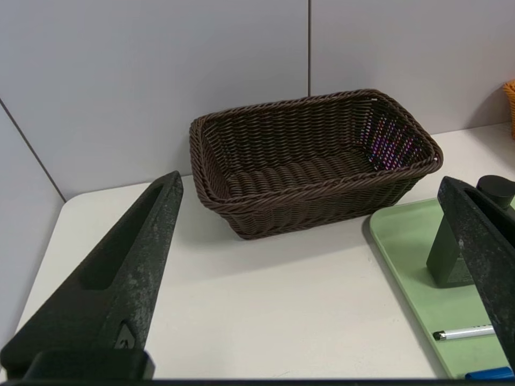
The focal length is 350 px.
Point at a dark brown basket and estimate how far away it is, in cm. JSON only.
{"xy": [313, 160], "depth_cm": 56.2}
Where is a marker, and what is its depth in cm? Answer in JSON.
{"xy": [479, 330], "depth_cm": 34.1}
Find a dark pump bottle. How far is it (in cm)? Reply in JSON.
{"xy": [446, 266], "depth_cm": 36.1}
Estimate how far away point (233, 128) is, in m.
0.505
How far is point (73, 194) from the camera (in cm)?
54.2
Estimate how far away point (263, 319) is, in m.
0.372
